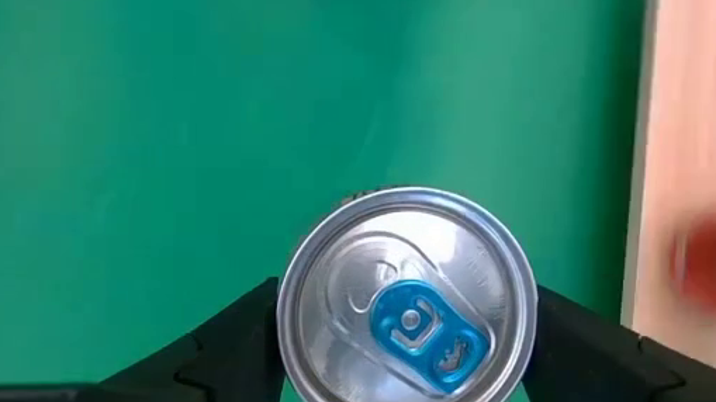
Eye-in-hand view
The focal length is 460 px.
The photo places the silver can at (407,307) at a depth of eight centimetres.
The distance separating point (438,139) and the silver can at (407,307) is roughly twenty-three centimetres.
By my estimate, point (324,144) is twenty-nine centimetres from the camera.
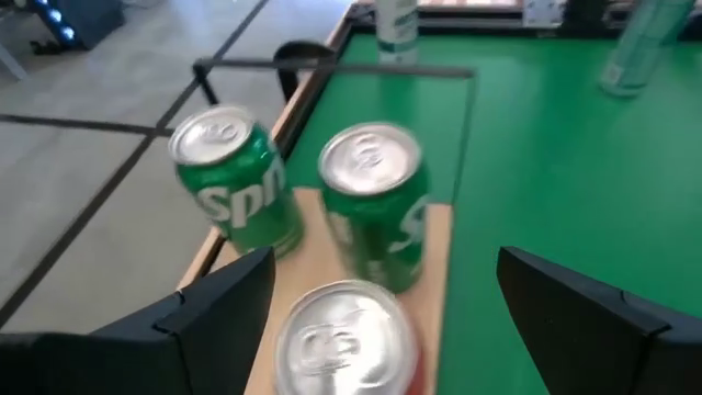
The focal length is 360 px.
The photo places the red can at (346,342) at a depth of fourteen centimetres.
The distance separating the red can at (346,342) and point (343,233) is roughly eight centimetres.
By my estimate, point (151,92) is two hundred fourteen centimetres from the camera.
